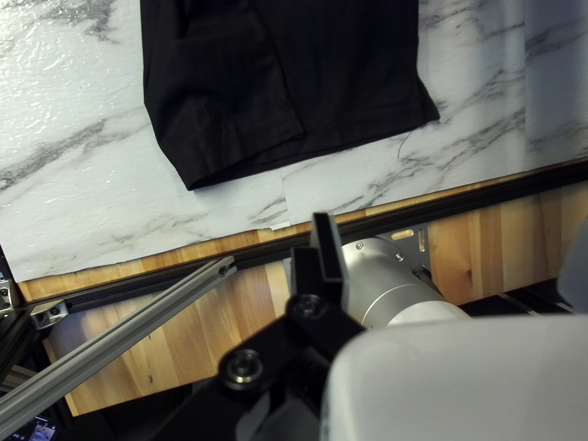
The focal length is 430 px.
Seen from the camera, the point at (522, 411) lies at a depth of 65 mm.
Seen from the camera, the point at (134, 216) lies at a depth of 459 mm.
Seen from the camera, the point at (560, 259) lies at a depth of 618 mm.
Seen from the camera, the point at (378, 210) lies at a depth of 527 mm.
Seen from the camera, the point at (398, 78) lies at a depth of 485 mm.
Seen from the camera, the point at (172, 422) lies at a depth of 86 mm.
